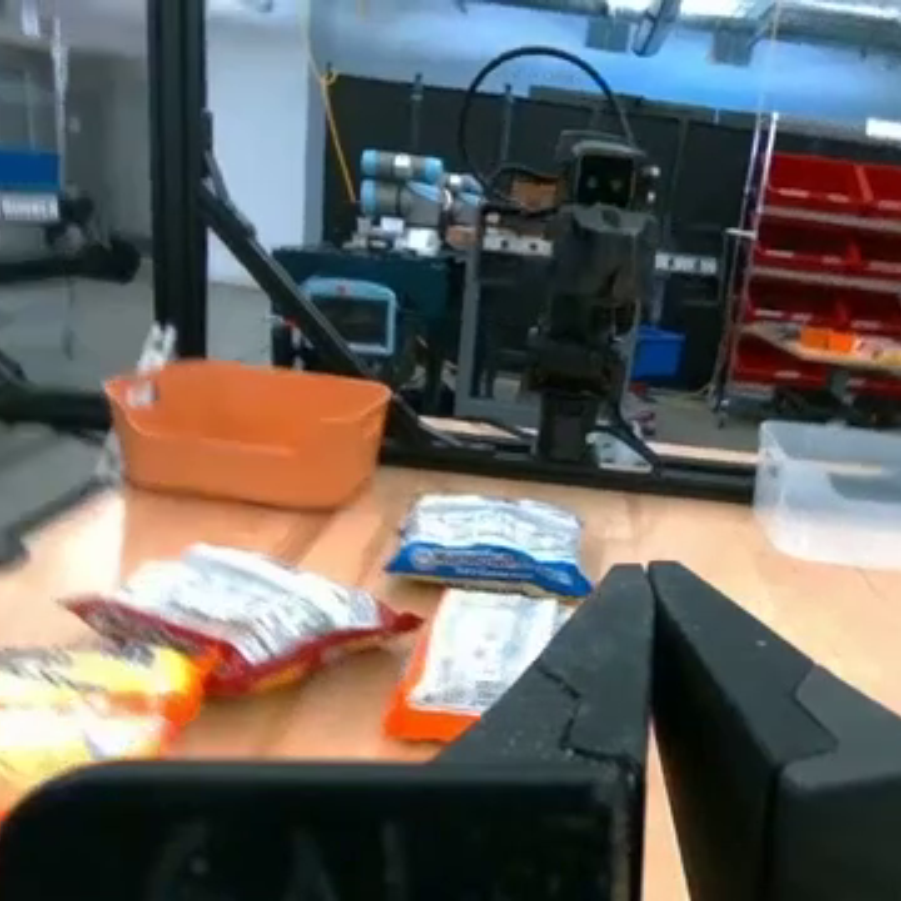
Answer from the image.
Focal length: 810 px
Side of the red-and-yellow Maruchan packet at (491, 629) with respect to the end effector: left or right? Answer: Left for the red-and-yellow Maruchan packet at (491, 629).
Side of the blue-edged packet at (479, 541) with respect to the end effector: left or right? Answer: Left for the blue-edged packet at (479, 541).
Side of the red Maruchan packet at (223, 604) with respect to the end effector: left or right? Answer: Left for the red Maruchan packet at (223, 604).
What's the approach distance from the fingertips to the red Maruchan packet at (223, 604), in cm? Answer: 25.1 cm in the pointing direction.
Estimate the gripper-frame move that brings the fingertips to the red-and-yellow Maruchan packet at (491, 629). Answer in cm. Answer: Move the gripper 4.9 cm to the left, 18.1 cm down and 27.2 cm forward.
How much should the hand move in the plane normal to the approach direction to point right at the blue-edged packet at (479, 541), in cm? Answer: The sideways and vertical offset from the gripper's axis to the blue-edged packet at (479, 541) is 6.5 cm to the left and 18.0 cm down.
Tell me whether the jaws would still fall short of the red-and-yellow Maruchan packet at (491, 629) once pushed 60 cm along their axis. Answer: no
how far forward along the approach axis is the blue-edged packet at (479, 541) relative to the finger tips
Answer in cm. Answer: 37.2 cm ahead.
